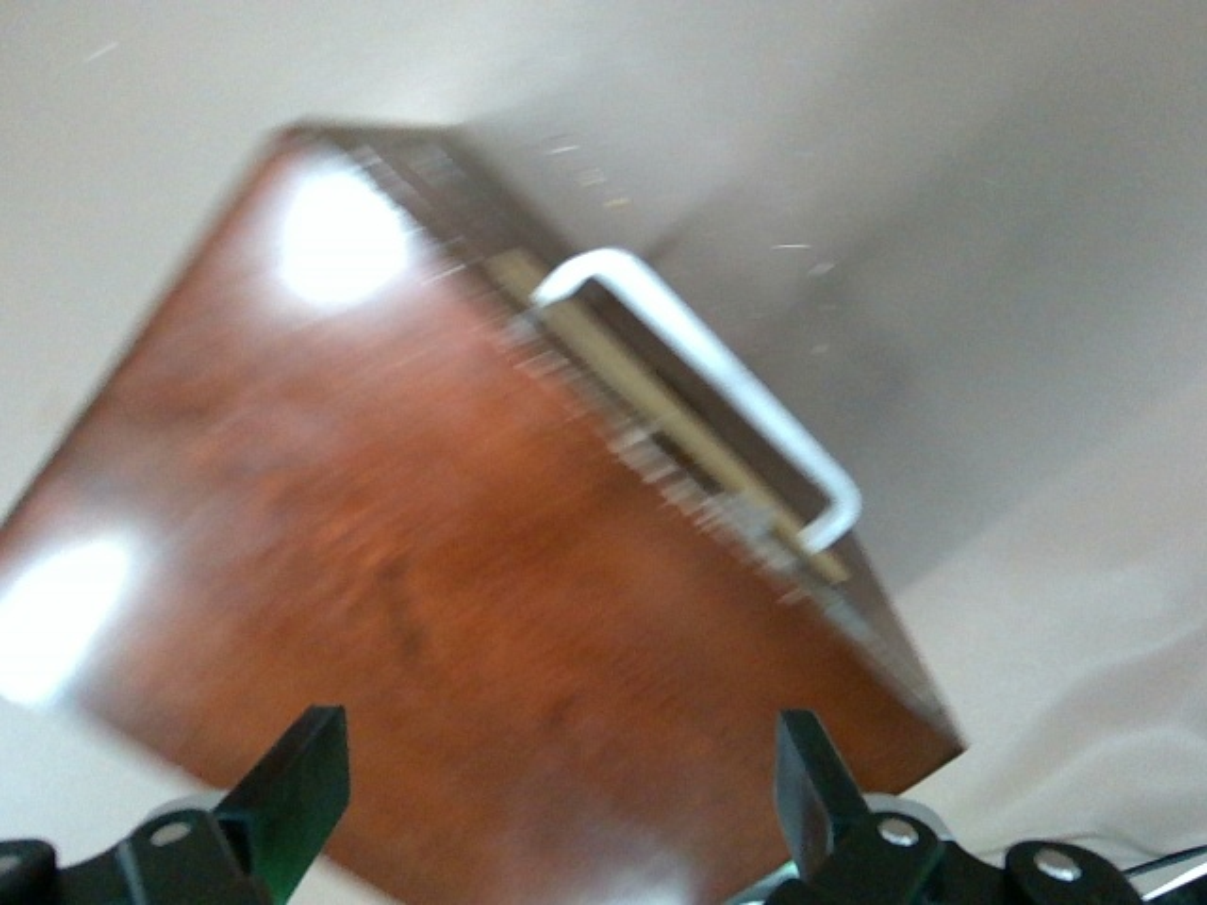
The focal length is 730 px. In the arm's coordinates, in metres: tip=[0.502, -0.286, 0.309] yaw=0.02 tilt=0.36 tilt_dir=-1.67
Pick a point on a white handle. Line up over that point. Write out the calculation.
White handle: pixel (623, 272)
Going straight down, the gripper lands at: (591, 510)
Error right in the image ≈ 0.010 m
Error up in the image ≈ 0.070 m
Image right, in the arm's axes = (cos(yaw), sin(yaw)) = (cos(0.02), sin(0.02)) = (1.000, 0.020)
Image up, in the arm's axes = (-sin(yaw), cos(yaw)) = (-0.020, 1.000)
Move = error right × image right + error up × image up = 0.010 × (1.000, 0.020) + 0.070 × (-0.020, 1.000) = (0.009, 0.070) m
New position = tip + move = (0.502, -0.286) + (0.009, 0.070) = (0.511, -0.216) m
Length of the move = √(0.009² + 0.070²) = 0.071 m
Lined up before moving (within 0.02 m)? 0.071 ≥ 0.02, so no
